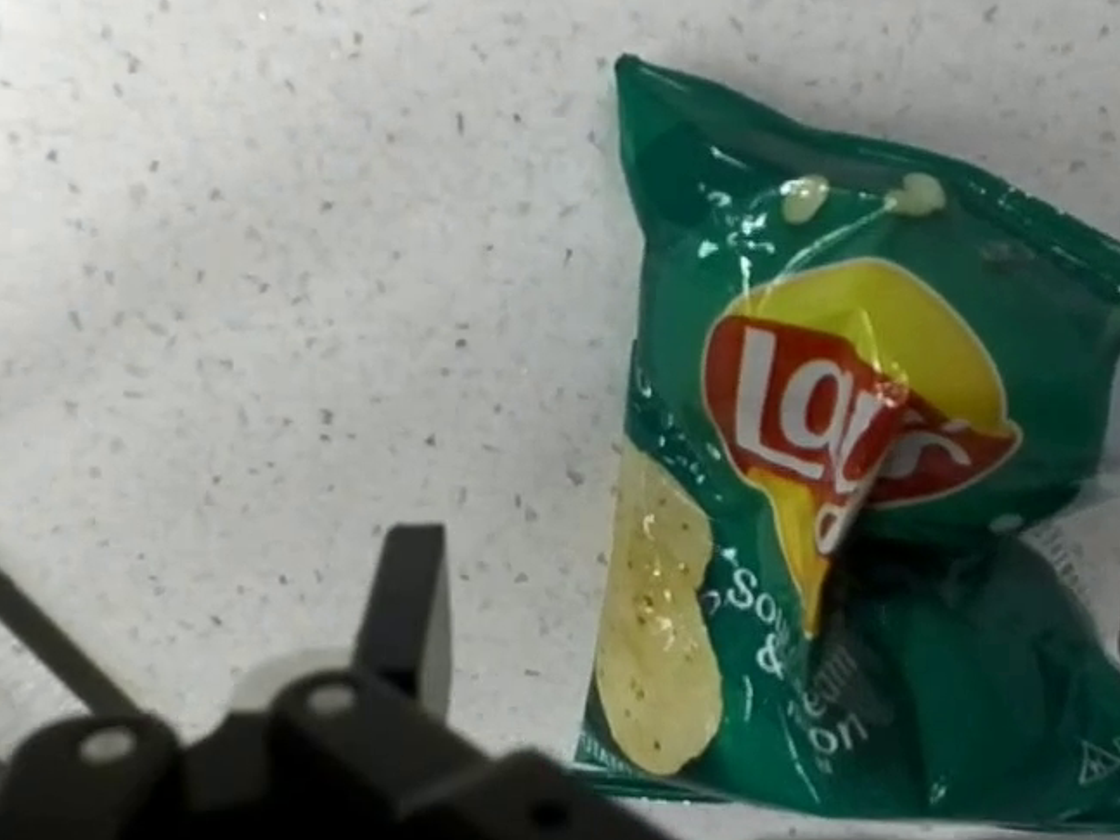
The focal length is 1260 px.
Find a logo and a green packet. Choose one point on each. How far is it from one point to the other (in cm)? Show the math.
Logo: pixel (850, 378), depth ≈ 19.4 cm
Green packet: pixel (926, 364), depth ≈ 18.7 cm
Gap across the image ≈ 1.0 cm
Depth gap = 19.4 − 18.7 = 0.7 cm
Total distance = √(gap across the image² + depth gap²) = √(1.0² + 0.7²) = 1.2 cm
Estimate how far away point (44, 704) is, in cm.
26.8
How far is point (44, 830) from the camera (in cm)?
9.6
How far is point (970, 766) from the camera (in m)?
0.22
